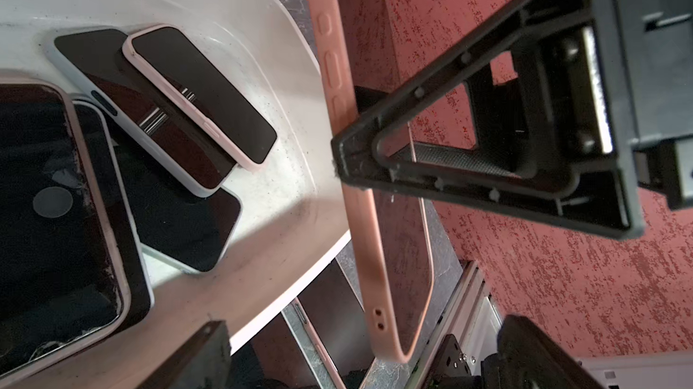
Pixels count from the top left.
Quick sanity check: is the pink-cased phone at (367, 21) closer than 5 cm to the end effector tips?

No

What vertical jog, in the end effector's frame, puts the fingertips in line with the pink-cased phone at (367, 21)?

Up: 7.4 cm

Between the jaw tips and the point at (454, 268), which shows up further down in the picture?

The jaw tips

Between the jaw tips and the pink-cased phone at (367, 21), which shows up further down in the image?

The jaw tips

